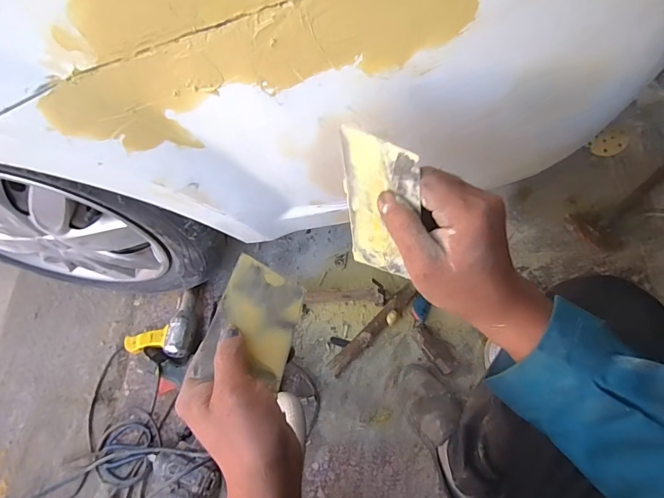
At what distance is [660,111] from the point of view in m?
1.134

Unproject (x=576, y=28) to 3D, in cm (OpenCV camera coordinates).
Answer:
(20.4, -18.4, 34.3)

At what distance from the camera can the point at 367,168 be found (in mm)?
338

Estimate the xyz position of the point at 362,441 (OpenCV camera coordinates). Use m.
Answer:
(0.062, 0.386, 0.821)

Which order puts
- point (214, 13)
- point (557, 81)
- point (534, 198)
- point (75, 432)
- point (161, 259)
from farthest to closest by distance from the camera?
point (534, 198) > point (75, 432) > point (161, 259) > point (557, 81) > point (214, 13)

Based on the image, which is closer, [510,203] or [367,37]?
[367,37]

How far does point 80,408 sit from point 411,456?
69.7cm

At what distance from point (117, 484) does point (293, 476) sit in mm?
669

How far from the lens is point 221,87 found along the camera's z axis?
374mm

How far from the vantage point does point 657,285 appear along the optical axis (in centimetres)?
93.1

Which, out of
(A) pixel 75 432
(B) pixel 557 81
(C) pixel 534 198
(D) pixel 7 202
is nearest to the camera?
(B) pixel 557 81

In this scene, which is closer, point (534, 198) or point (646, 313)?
point (646, 313)

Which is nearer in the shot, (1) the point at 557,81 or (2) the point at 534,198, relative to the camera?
(1) the point at 557,81

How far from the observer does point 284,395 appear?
732mm

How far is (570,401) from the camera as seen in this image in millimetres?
320

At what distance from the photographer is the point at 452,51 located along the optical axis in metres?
0.344

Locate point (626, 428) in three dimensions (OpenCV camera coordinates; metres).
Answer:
(0.213, 0.130, 0.297)

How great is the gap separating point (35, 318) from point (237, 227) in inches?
27.72

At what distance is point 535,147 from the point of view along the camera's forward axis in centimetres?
46.9

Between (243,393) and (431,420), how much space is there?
55.8 cm

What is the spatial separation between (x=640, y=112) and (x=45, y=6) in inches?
53.94

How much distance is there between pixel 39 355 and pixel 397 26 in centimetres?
103.1

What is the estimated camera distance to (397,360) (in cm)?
88.6
